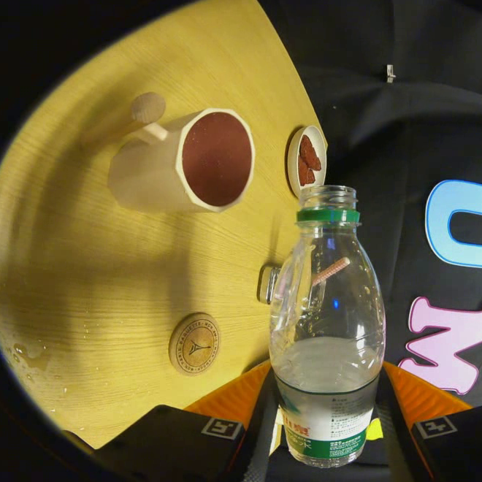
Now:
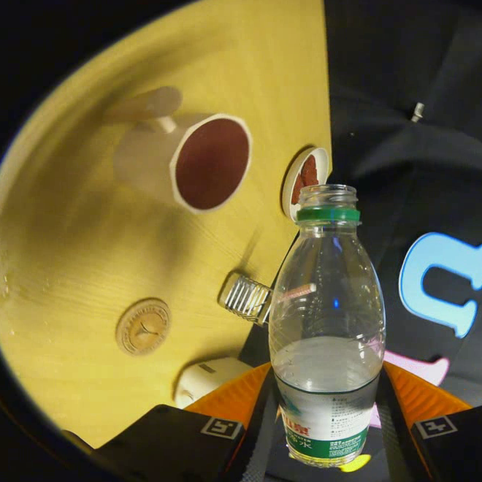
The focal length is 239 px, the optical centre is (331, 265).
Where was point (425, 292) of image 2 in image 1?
[455, 239]
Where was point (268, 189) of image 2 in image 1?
[273, 176]
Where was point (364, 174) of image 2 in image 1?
[361, 140]
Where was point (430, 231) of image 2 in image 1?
[442, 179]
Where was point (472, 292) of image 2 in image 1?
out of view
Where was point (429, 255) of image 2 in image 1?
[448, 203]
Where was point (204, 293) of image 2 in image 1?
[243, 295]
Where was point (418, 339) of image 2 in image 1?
[459, 288]
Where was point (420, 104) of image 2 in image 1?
[389, 65]
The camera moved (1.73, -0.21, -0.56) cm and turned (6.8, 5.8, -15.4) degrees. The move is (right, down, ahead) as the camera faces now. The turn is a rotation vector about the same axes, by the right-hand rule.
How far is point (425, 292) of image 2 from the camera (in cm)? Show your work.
Same point in image 1: (455, 239)
Lens distortion: too large to triangulate
Estimated depth ≈ 67.1 cm
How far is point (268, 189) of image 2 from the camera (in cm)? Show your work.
Same point in image 1: (273, 176)
Lens distortion: too large to triangulate
Estimated depth ≈ 45.1 cm
